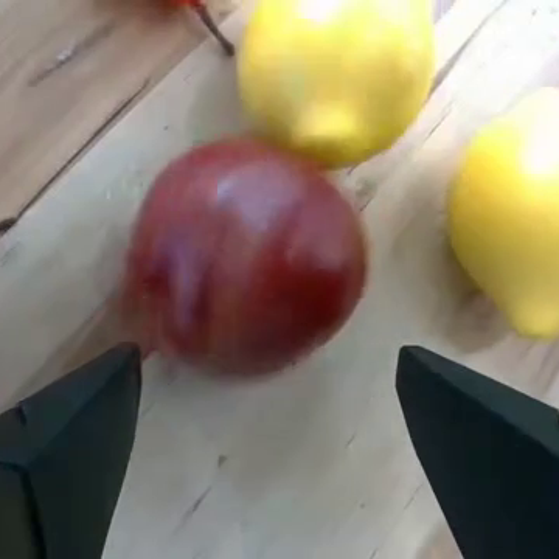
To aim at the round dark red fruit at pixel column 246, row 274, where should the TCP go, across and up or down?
To face the round dark red fruit at pixel column 246, row 274 head-on, the hand should translate 0.005 m left and 0.025 m up.
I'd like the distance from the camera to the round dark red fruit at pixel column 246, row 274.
The round dark red fruit at pixel column 246, row 274 lies at roughly 0.095 m from the camera.
